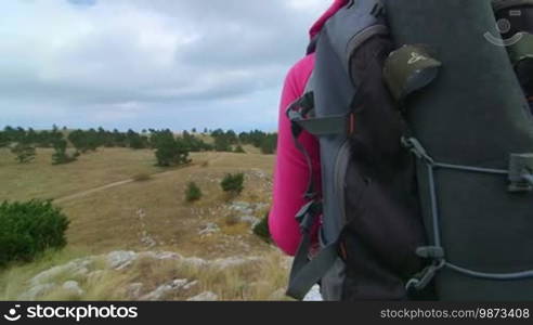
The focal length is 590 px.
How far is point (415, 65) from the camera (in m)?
0.809
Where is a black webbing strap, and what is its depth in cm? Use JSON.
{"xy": [296, 132], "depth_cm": 96.1}
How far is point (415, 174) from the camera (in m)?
0.868
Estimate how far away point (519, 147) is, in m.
0.806
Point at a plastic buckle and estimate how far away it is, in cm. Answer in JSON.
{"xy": [425, 276], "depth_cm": 85.4}
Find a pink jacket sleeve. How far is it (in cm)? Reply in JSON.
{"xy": [293, 165], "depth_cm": 105.7}
